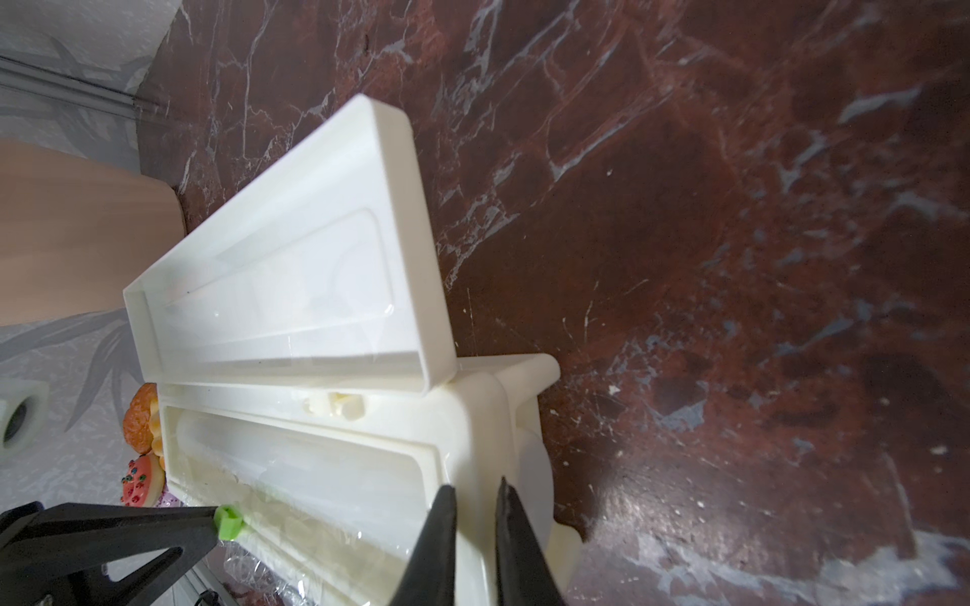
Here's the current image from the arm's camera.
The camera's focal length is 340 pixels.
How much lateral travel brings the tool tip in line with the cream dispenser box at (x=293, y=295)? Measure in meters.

left by 0.07

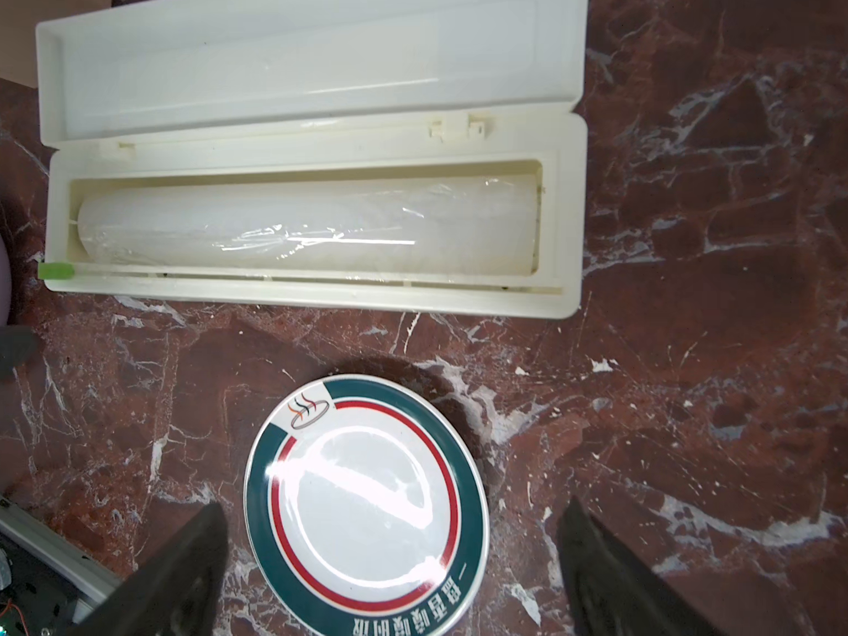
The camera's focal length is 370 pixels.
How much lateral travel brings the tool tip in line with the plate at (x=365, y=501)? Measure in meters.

left by 0.02

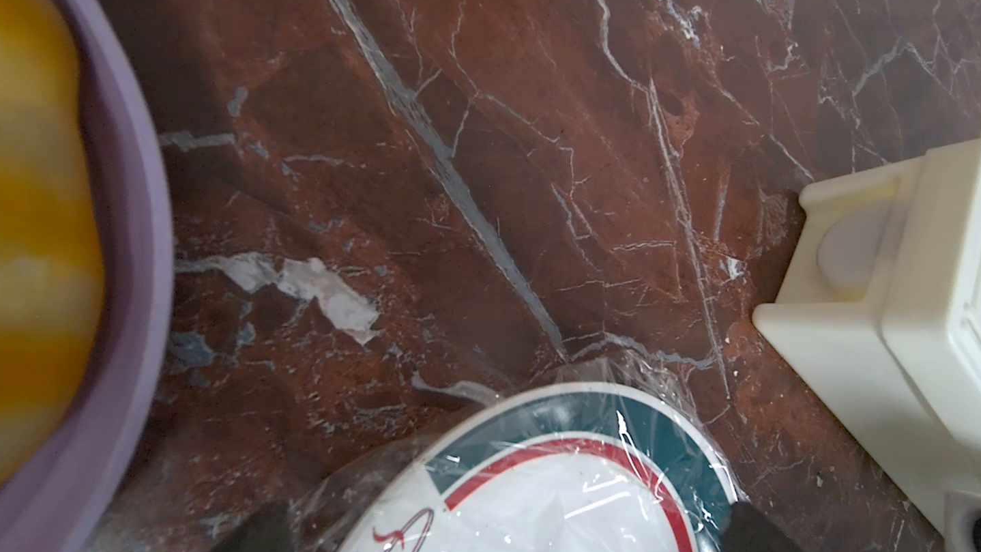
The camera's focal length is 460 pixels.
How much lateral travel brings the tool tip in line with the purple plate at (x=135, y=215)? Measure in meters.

left by 0.08

